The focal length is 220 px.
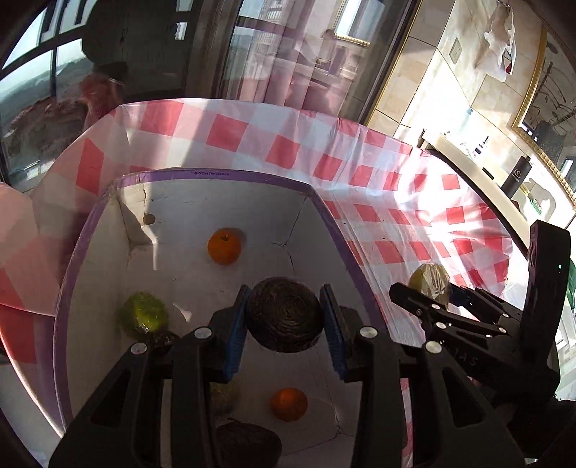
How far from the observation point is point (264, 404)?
0.190 metres

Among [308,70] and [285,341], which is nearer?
[285,341]

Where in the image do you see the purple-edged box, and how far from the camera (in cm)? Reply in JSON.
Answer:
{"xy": [216, 175], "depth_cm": 23.8}

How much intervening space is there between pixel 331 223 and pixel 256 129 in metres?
0.216

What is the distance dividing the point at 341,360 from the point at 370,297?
128 millimetres

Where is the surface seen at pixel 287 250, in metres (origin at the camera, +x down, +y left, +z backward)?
(0.019, 0.000, -0.335)

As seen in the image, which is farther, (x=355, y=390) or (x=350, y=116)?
(x=350, y=116)

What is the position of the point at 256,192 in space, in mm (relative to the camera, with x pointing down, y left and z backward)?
(-55, 38, -266)

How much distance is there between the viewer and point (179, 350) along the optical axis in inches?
2.52

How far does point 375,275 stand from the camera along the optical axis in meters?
0.360

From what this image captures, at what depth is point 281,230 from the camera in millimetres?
318

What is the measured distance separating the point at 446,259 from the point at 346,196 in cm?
31.9

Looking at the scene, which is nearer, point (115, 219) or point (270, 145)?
point (115, 219)

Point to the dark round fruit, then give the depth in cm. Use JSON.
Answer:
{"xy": [283, 314], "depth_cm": 9.9}

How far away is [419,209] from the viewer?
1.846 ft

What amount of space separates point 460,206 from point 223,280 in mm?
642

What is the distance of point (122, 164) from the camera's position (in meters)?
0.240

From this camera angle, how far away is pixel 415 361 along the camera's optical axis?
0.063 metres

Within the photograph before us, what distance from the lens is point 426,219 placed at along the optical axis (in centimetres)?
56.0
